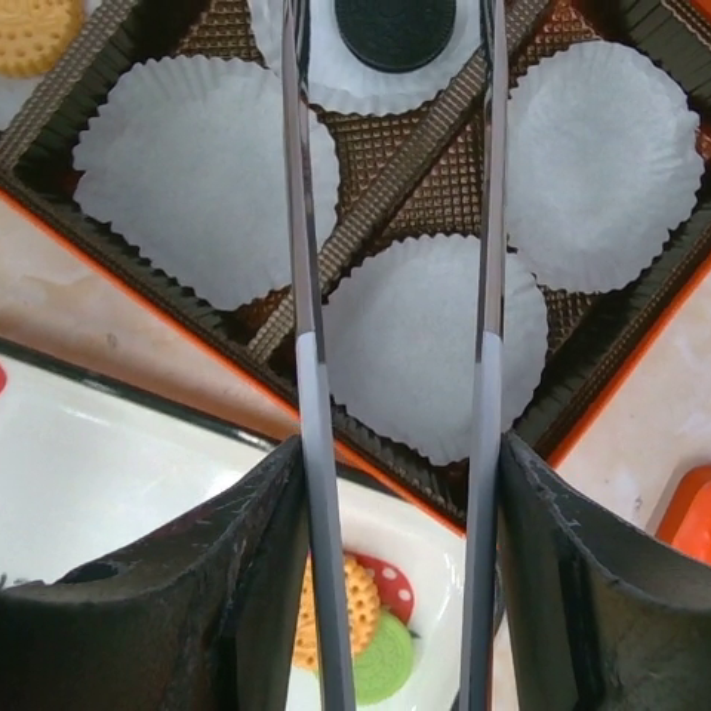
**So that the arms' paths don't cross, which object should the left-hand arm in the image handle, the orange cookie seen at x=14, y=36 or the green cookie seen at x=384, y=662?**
The orange cookie.

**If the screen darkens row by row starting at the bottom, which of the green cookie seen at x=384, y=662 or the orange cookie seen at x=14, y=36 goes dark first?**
The green cookie.

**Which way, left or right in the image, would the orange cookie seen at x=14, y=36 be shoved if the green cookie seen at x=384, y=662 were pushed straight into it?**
Left.

